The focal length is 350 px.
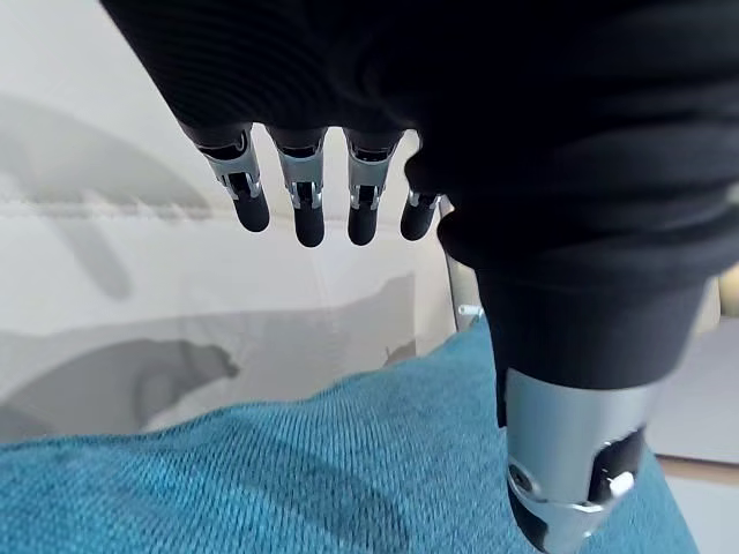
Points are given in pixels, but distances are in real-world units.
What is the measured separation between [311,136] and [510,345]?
0.076 m

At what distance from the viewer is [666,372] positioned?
0.222ft

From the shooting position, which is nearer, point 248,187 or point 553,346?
point 553,346

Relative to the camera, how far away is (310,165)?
13.6cm

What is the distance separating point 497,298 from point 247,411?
100 millimetres

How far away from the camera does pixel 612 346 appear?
62mm

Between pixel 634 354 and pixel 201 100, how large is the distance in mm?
101

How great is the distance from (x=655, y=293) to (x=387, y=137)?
0.077 meters

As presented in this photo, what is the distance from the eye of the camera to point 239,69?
6.7 cm

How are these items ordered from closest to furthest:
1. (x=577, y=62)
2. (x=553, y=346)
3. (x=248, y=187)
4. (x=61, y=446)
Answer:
(x=577, y=62), (x=553, y=346), (x=61, y=446), (x=248, y=187)

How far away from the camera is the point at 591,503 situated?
8.1cm

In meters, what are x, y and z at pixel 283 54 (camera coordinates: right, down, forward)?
(-0.017, -0.041, 0.062)

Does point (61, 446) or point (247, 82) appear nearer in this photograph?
point (247, 82)

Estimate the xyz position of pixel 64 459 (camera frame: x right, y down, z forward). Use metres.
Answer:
(-0.084, 0.046, 0.093)

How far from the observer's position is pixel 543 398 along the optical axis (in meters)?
0.073

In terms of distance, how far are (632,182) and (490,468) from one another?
0.382 feet

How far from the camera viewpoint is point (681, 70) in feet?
0.144

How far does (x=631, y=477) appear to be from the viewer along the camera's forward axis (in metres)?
0.079

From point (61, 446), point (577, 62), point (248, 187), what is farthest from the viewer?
point (248, 187)

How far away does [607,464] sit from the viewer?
75 mm

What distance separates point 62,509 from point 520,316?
113mm

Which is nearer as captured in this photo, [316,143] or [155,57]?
[155,57]

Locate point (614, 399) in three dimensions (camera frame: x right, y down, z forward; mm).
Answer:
(45, 21, 67)
